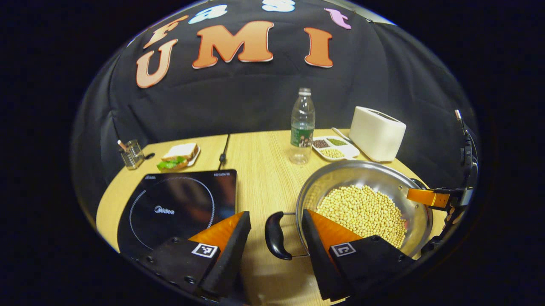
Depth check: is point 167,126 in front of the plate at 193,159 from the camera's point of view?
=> No.
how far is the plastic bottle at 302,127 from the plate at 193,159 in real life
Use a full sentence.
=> As the crow flies, the plate at 193,159 to the plastic bottle at 302,127 is 361 mm.
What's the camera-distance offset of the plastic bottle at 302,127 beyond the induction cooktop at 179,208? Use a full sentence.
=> Behind the induction cooktop at 179,208, at a greater camera distance, sits the plastic bottle at 302,127, by 143 mm.
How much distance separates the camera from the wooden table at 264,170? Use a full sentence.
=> Along the camera's viewing axis, the wooden table at 264,170 is 373 mm out.
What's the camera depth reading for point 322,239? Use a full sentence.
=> The camera sees point 322,239 at a depth of 82 mm.
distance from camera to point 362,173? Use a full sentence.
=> The camera depth at point 362,173 is 263 mm.
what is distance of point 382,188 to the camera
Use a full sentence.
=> Looking through the camera, point 382,188 is about 235 mm away.
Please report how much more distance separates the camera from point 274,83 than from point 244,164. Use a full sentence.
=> In this image, point 274,83 is behind point 244,164 by roughly 125 mm.
